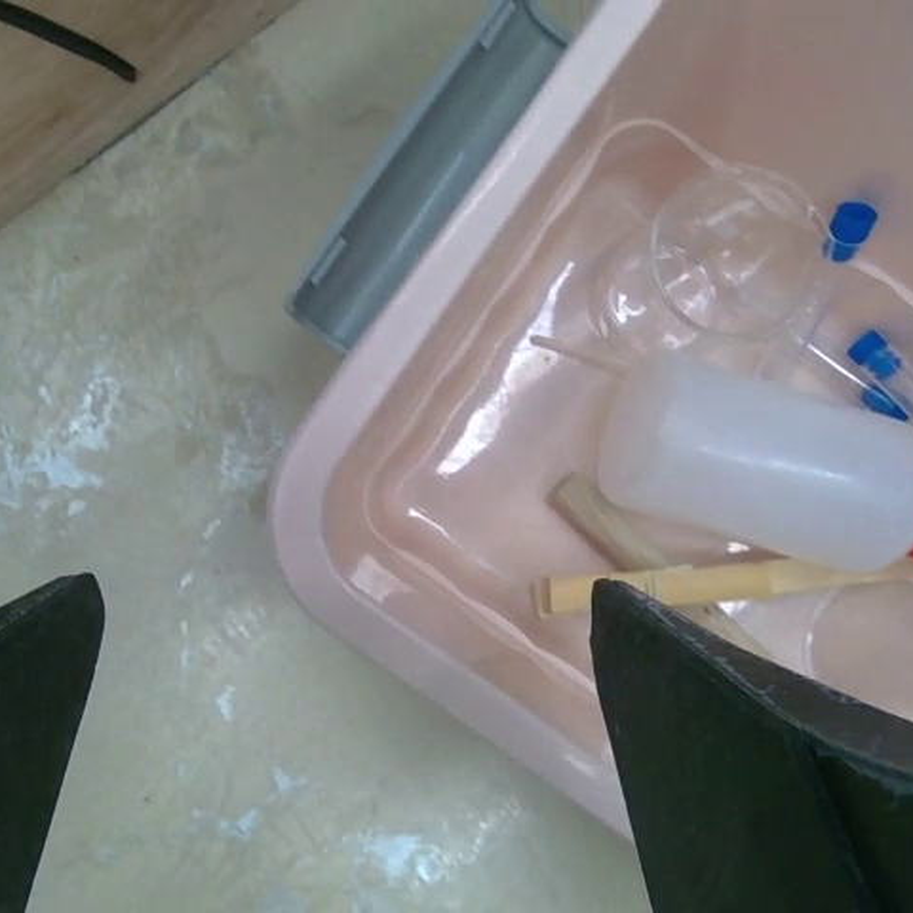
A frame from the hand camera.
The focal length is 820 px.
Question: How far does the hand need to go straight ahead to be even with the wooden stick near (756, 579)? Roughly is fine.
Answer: About 91 millimeters, forward only.

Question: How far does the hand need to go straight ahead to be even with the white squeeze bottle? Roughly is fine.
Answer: About 104 millimeters, forward only.

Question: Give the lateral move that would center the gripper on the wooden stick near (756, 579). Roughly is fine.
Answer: Roughly 147 millimeters to the right.

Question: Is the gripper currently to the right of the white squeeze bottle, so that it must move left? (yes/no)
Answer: No

